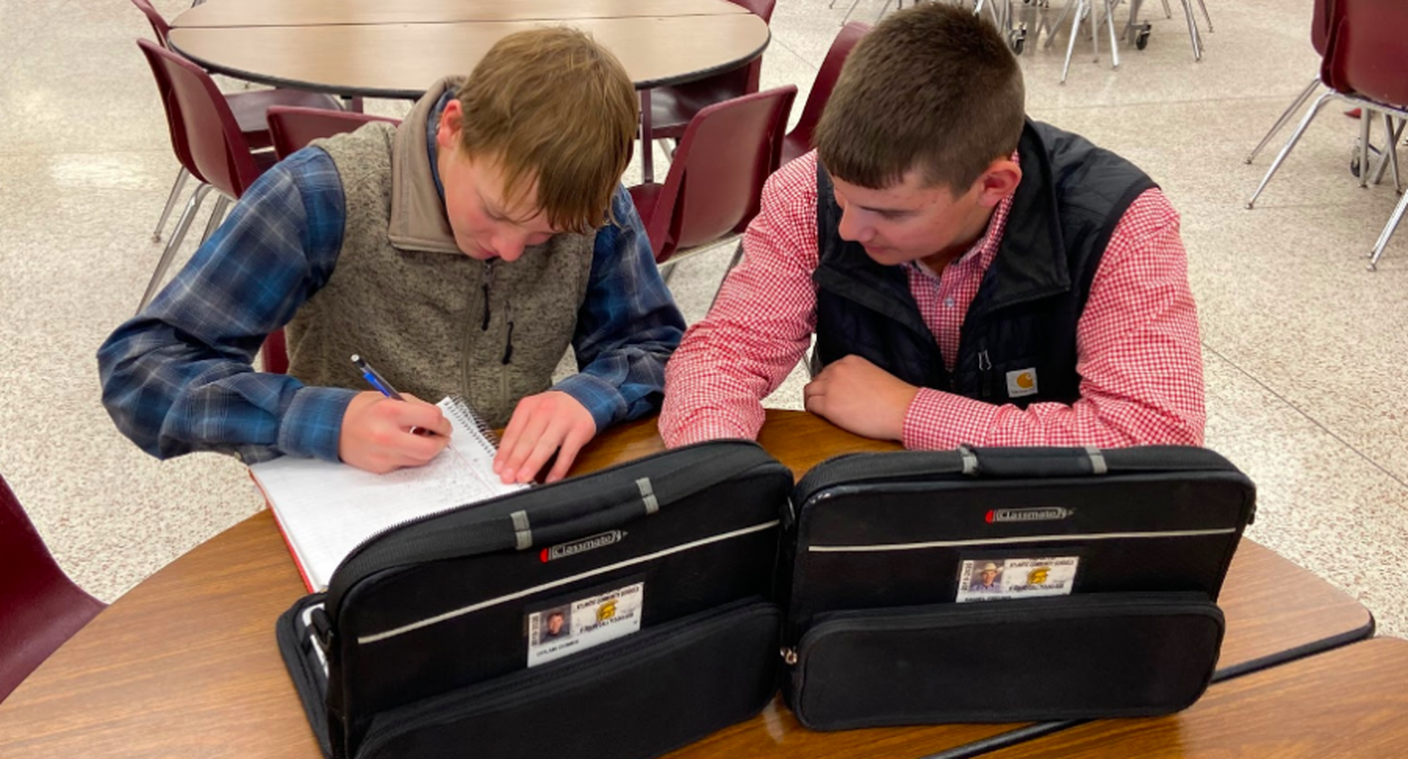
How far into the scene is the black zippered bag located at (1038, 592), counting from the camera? Approx. 1.27m
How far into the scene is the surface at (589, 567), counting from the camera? Approx. 1.17m
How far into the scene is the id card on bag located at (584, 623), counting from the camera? Approx. 1.19m
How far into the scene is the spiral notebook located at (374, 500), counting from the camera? Approx. 1.41m
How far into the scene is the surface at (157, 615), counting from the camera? Approx. 1.31m
